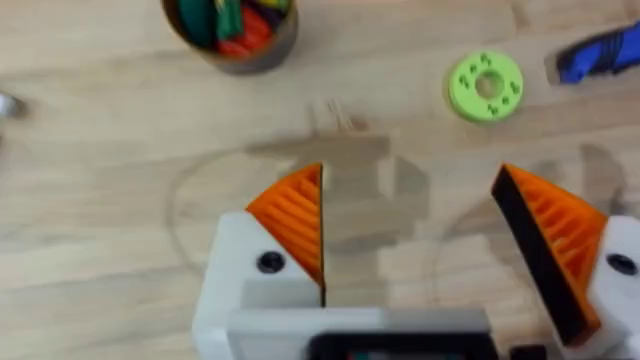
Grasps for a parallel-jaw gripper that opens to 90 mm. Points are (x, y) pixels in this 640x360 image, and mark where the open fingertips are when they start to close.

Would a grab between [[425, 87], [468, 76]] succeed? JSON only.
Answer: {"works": false, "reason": "finger_hits_object"}

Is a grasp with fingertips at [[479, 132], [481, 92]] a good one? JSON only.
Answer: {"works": true}

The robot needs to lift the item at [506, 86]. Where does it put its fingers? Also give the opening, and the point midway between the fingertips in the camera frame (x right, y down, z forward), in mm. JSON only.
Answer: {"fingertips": [[440, 99], [483, 88]], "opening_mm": 63, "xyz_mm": [198, -124, 499]}

